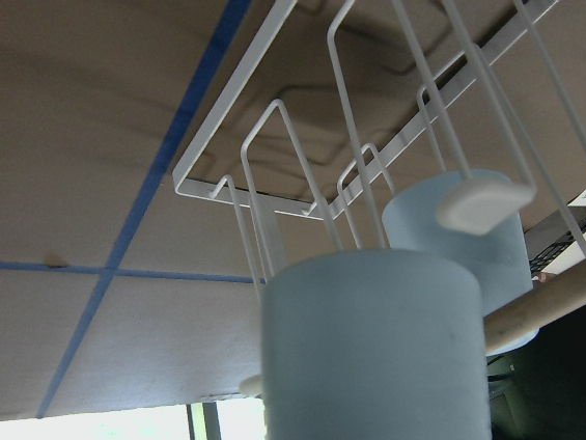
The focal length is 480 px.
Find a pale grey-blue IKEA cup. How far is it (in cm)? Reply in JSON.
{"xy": [377, 399], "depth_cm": 10.9}
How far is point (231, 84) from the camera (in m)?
0.257
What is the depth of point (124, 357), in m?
0.546
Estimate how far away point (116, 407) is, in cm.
69.5
